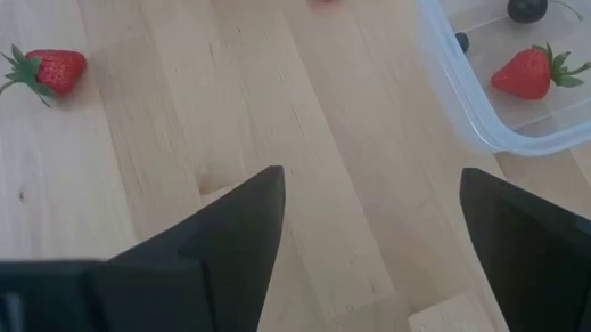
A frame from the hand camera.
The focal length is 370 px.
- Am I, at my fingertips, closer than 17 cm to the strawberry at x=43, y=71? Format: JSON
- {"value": false}
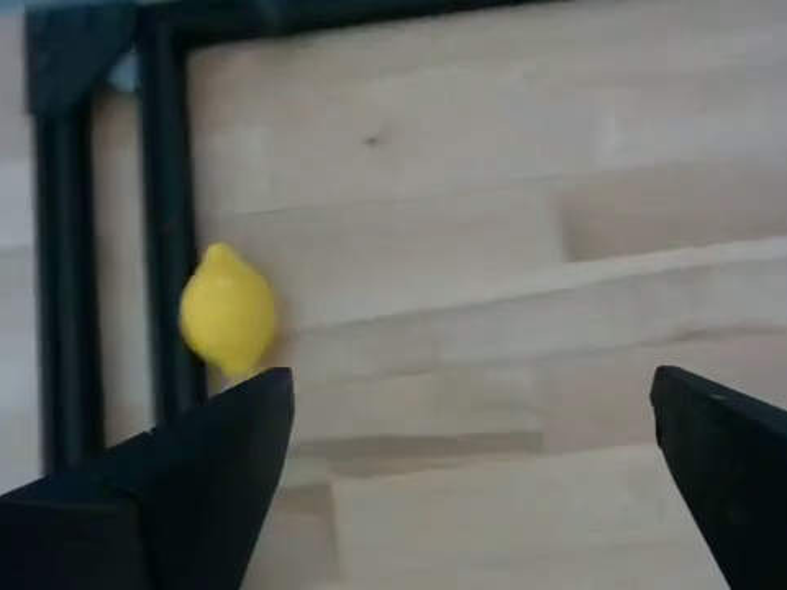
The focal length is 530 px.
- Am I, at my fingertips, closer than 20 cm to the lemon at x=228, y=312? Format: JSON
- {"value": true}
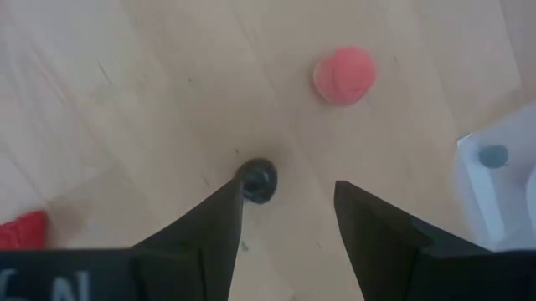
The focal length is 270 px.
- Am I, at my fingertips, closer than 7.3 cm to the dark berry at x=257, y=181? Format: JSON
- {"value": true}
